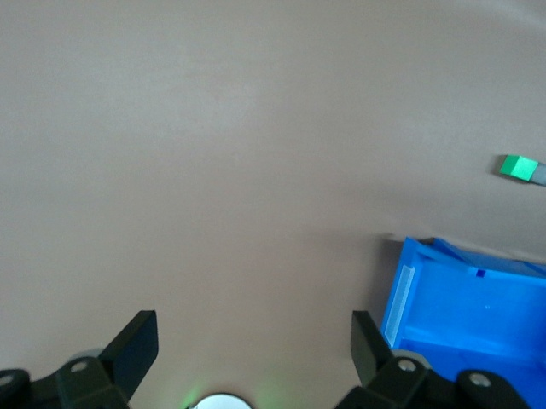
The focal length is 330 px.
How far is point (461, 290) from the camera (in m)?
0.656
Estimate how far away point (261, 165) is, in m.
0.626
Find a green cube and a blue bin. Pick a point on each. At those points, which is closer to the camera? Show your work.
Green cube: pixel (518, 166), depth: about 57.8 cm
Blue bin: pixel (467, 310), depth: about 66.4 cm
Comparison: 57.8 < 66.4
Closer to the camera: green cube
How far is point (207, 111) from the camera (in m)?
0.609
